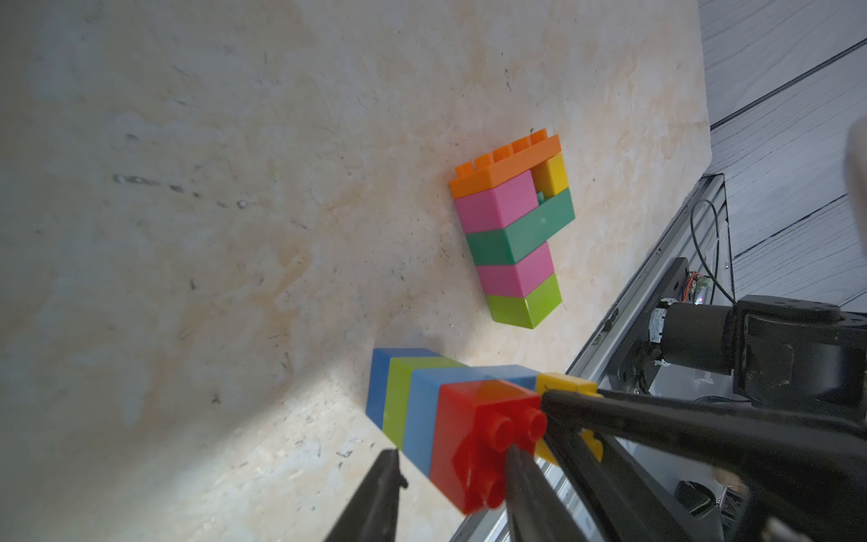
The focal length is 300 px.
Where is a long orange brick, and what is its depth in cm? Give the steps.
Pixel: (525, 153)
Edge pixels: (450, 188), (559, 139)
Size in pixels = sqrt((559 - 450)**2 + (188 - 139)**2) = 120 px
Physical size ~ 6.6 cm
Distance = focal length * physical size / size in pixels = 300 * 6.6 / 120 = 16.5 cm
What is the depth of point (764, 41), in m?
0.38
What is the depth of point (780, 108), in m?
0.40
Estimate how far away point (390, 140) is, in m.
0.14
